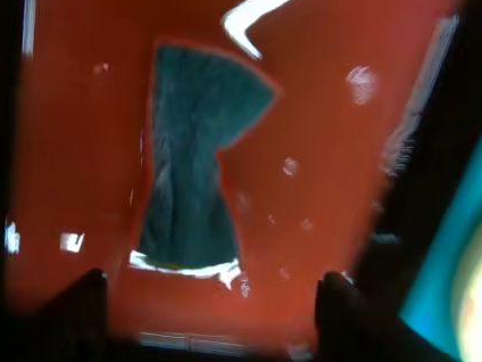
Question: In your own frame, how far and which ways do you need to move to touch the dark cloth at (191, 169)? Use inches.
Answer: 0.3 inches to the left, 0.1 inches up and 2.4 inches forward

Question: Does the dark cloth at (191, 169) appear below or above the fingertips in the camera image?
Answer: above

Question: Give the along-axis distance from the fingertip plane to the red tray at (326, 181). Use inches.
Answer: 3.2 inches

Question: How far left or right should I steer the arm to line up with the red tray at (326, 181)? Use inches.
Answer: 2.1 inches to the right

